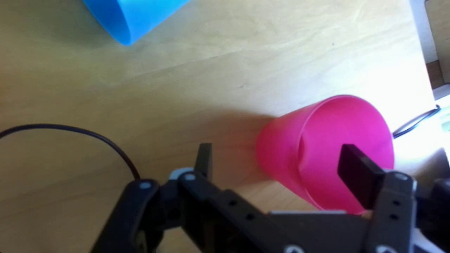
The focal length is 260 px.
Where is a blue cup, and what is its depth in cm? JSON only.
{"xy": [128, 18], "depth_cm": 14.8}
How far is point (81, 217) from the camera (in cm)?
19.3
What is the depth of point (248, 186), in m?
0.234
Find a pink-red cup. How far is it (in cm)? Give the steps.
Location: (286, 144)
Endpoints: (296, 194), (361, 98)
Apparent size = √((361 − 296)² + (194 − 98)²) = 116 px
Physical size ≈ 7.5 cm
Distance = focal length × physical size ÷ apparent size = 260 × 7.5 ÷ 116 = 16.8 cm
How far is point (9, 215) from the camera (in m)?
0.180
